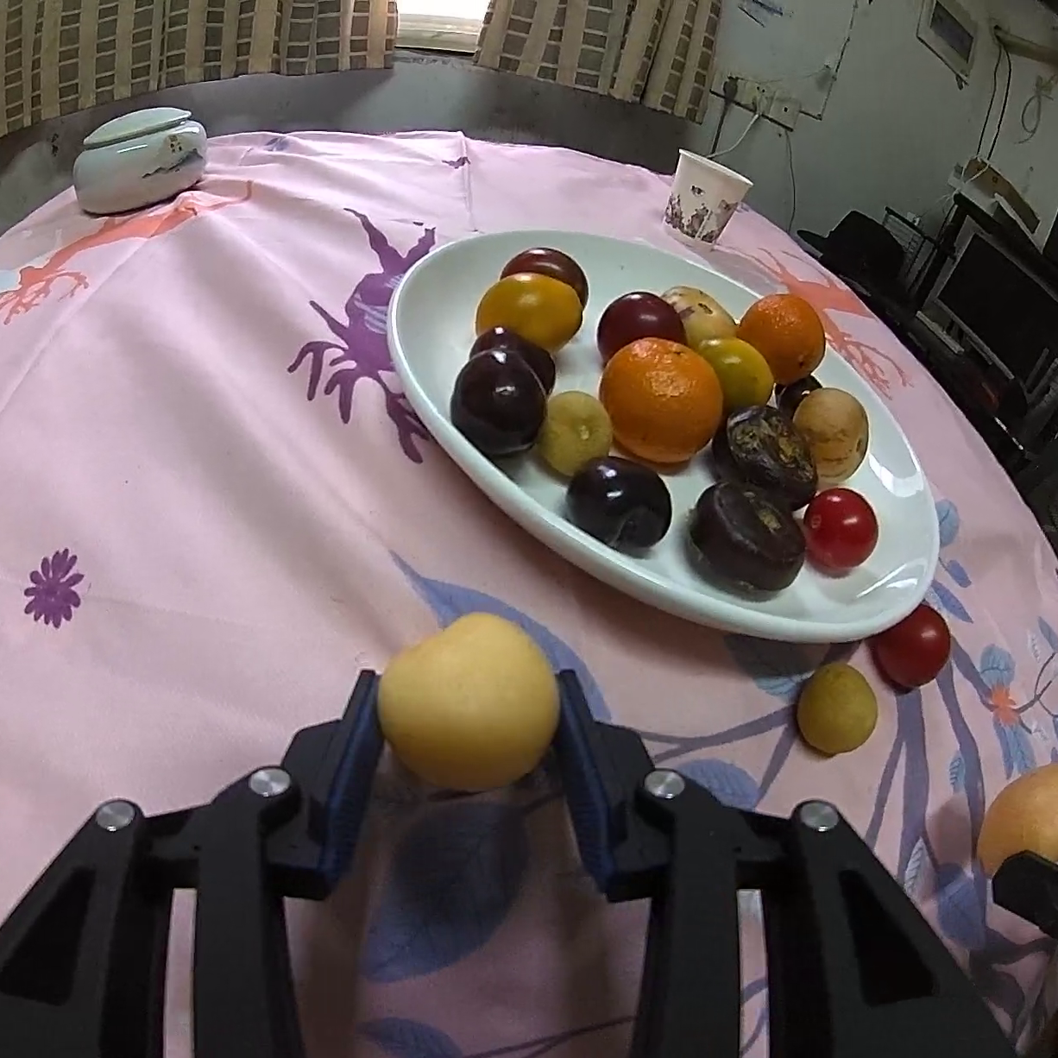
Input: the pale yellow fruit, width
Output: Around 0.037 meters, I'd say.
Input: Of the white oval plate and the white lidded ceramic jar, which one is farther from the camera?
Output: Probably the white lidded ceramic jar.
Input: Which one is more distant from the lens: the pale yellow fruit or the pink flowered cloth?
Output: The pink flowered cloth is farther.
